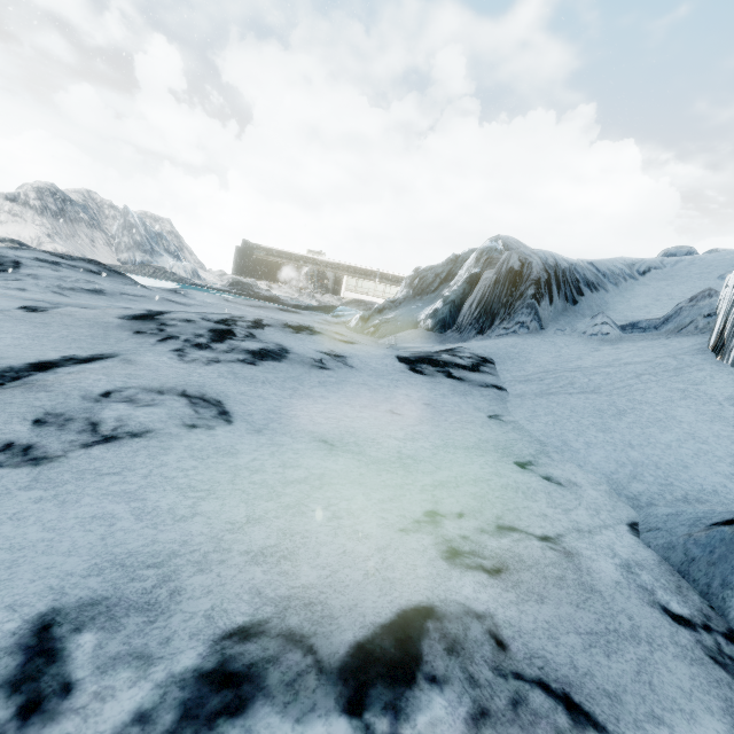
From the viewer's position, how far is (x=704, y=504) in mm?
2301

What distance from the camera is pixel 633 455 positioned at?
2.97m

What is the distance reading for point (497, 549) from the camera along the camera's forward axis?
161cm

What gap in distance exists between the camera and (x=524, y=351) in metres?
6.98

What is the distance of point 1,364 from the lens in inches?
107

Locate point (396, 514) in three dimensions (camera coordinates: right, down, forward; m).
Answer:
(0.14, 0.72, 1.80)

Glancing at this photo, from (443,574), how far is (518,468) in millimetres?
1533

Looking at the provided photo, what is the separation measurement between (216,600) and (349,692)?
488 millimetres

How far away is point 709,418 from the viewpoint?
347 centimetres

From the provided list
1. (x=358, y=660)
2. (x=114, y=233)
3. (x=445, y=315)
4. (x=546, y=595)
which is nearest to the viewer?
(x=358, y=660)

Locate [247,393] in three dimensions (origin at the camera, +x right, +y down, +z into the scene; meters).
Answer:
(-1.03, 0.23, 3.14)

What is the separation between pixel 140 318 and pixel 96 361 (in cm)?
235

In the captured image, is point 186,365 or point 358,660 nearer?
point 358,660

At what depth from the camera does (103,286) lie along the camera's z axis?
377 inches

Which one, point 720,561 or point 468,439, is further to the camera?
point 468,439

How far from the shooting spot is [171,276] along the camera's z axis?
23.9 m

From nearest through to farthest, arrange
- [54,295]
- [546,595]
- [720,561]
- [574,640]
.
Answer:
[574,640], [546,595], [720,561], [54,295]

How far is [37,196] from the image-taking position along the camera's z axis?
25969mm

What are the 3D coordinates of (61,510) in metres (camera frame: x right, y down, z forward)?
(-1.18, 0.56, 1.42)

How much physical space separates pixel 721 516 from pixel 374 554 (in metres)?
1.74

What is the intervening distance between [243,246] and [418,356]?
47427 millimetres

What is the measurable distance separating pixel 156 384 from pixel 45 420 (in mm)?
817

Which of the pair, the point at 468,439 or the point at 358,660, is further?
the point at 468,439
